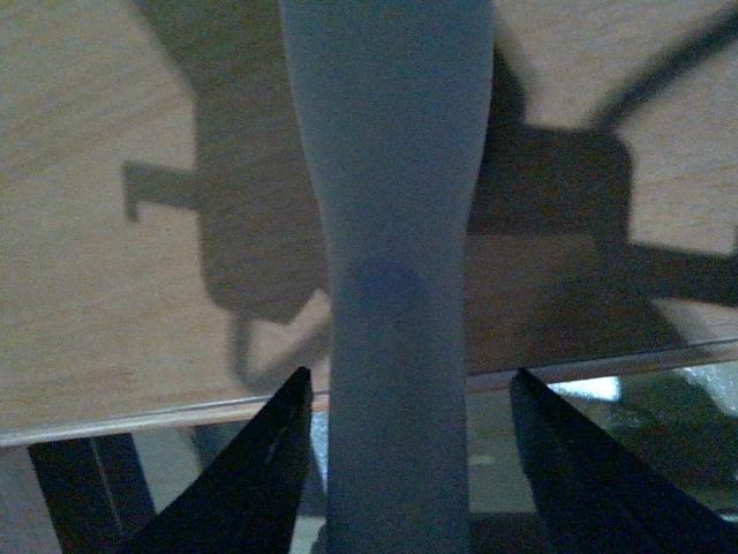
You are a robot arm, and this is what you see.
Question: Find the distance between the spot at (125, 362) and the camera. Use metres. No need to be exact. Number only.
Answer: 0.16

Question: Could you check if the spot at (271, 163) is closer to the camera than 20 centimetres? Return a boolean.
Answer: True

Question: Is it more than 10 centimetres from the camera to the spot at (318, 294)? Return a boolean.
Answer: True

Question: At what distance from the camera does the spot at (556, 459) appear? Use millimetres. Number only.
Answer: 80

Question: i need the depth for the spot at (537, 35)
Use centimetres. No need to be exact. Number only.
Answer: 11

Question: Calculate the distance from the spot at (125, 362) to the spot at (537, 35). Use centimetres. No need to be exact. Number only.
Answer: 16

